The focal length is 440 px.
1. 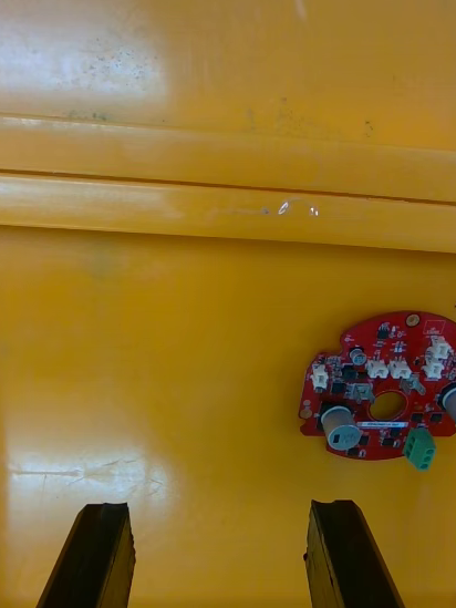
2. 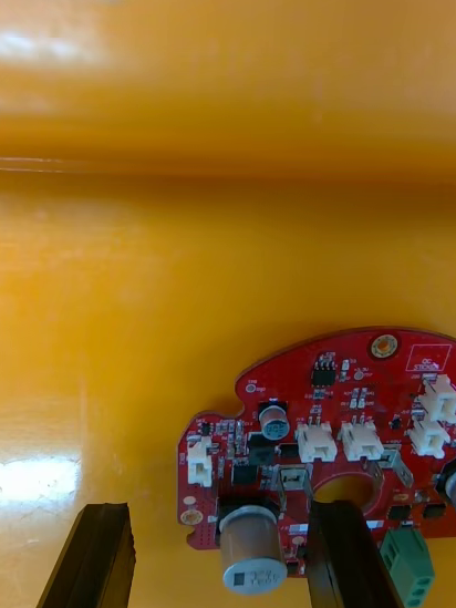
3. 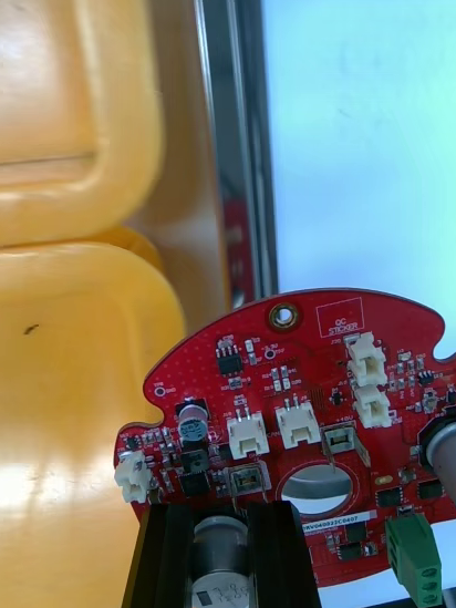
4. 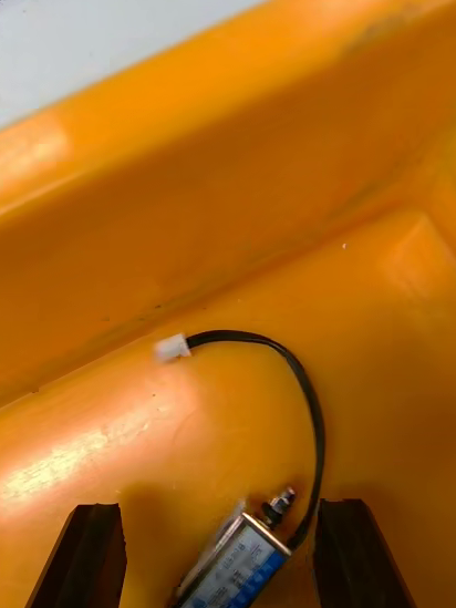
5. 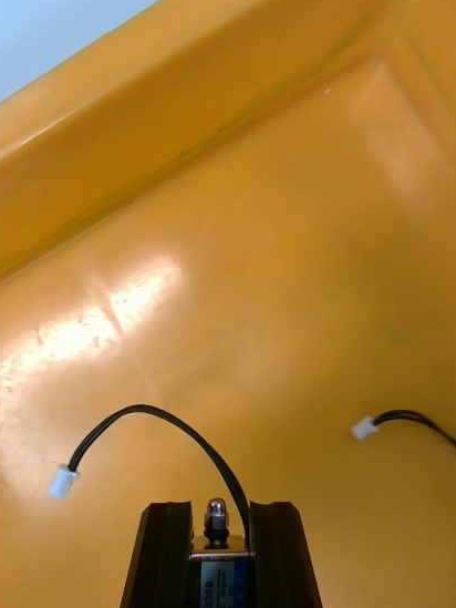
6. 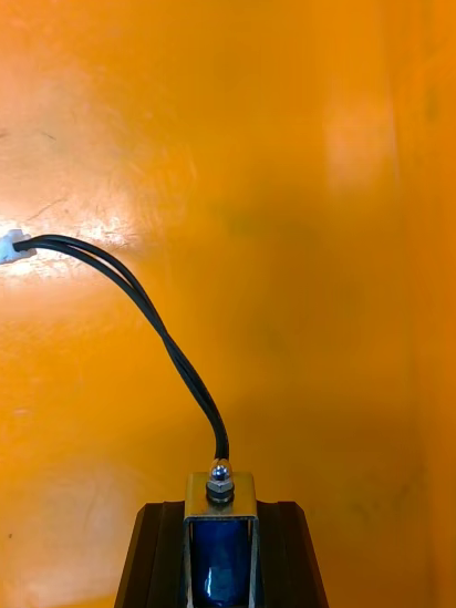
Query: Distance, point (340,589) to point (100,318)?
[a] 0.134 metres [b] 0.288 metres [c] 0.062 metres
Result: [a] 0.134 metres
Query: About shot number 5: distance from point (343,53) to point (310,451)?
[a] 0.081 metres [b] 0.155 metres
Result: [b] 0.155 metres
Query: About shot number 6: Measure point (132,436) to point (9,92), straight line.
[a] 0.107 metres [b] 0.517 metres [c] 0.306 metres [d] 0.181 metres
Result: [a] 0.107 metres
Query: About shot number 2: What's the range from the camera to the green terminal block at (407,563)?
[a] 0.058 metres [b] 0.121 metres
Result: [b] 0.121 metres
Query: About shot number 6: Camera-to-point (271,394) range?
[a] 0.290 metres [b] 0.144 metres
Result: [b] 0.144 metres
